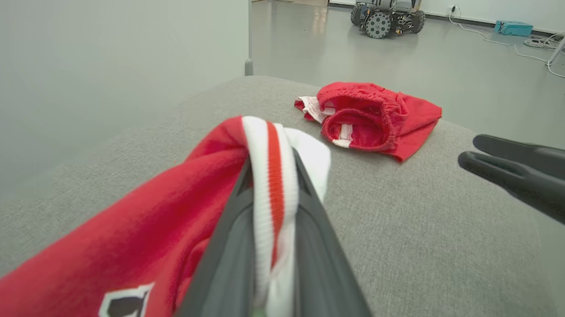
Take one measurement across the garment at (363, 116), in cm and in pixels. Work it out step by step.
Real size: about 18.8 cm
Edges: (296, 99), (429, 134)
Apparent size = sqrt((429 - 296)^2 + (134 - 99)^2) = 138 px
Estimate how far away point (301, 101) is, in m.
0.409
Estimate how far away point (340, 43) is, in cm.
232.0
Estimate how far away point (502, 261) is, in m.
0.220
